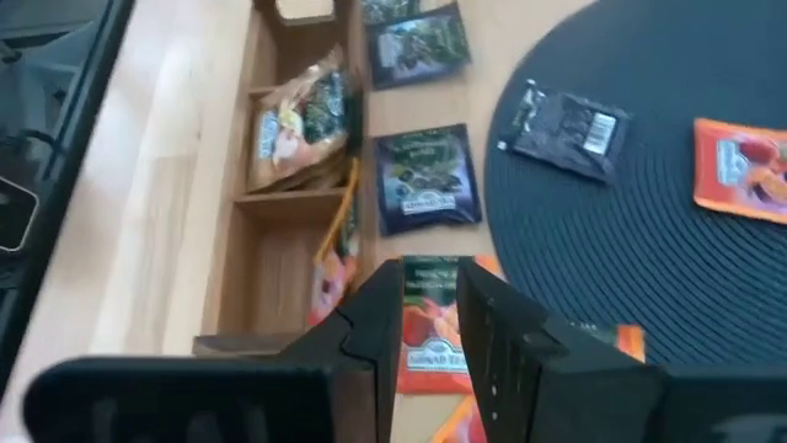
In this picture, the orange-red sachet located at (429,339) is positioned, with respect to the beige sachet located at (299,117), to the right.
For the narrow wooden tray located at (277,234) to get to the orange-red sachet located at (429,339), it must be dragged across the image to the right.
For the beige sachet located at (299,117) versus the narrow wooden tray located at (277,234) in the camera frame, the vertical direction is up.
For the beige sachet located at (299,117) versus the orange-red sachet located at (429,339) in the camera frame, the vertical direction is up.
